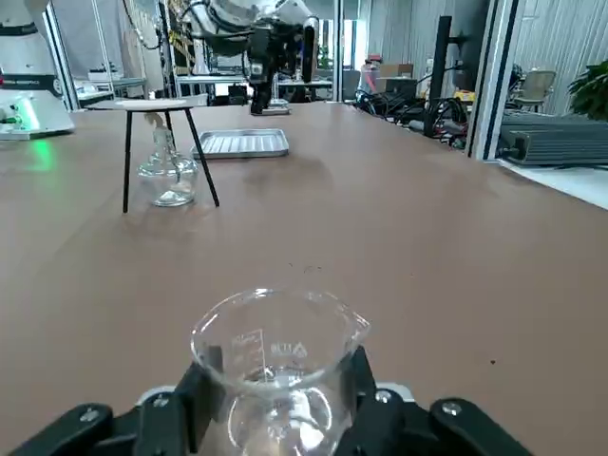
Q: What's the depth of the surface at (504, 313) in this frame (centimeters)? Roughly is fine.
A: Estimated at 27 cm.
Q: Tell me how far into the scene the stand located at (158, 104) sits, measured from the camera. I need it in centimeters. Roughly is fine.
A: The stand located at (158, 104) sits about 42 cm away.
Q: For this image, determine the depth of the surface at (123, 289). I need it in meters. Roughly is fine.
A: Maybe 0.30 m.
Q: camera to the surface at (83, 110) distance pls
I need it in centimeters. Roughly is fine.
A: Close to 154 cm.
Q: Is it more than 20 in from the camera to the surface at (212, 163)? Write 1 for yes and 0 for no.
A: 1
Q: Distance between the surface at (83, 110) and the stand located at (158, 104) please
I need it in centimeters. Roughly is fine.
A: My estimate is 141 cm.
